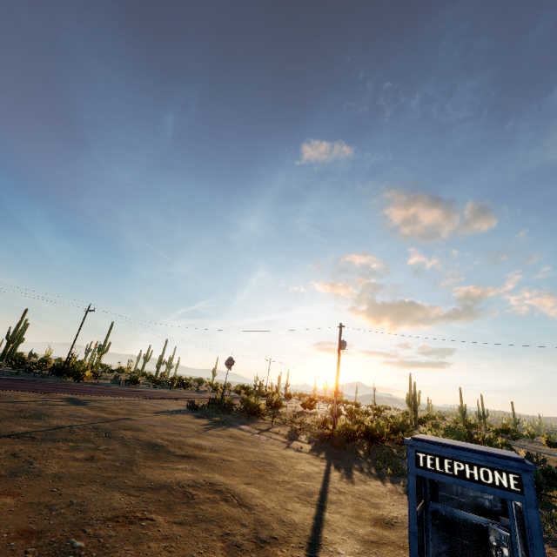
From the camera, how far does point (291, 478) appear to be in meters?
10.1

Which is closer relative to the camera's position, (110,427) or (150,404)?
(110,427)

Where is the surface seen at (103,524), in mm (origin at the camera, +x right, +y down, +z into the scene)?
(-3449, 4835, 5477)

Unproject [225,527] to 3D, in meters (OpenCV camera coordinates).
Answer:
(-1.14, 5.40, 6.04)

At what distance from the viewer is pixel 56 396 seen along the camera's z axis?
1814 cm

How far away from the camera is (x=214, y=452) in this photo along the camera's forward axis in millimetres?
11547

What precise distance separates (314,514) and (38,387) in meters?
22.3

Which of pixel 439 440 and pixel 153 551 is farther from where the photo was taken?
pixel 153 551

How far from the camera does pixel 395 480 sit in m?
12.1

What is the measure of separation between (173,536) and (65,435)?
8.07 metres

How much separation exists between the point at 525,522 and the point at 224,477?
29.3 ft

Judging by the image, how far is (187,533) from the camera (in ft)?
18.5

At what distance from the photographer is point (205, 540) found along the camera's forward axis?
5.47m

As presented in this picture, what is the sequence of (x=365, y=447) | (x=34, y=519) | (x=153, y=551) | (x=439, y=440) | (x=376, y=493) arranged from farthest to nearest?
(x=365, y=447)
(x=376, y=493)
(x=34, y=519)
(x=153, y=551)
(x=439, y=440)

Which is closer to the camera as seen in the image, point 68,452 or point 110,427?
point 68,452

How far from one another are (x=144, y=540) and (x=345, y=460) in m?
11.7

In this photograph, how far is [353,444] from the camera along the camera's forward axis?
59.8 feet

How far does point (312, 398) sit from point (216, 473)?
72.8 m

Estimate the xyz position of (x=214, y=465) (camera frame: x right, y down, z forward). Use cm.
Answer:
(-232, 676, 1009)

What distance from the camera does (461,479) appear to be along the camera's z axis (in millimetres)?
2572

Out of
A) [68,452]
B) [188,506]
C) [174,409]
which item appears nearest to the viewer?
[188,506]

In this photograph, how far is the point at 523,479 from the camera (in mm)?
2367

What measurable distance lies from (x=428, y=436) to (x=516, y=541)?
3.37ft
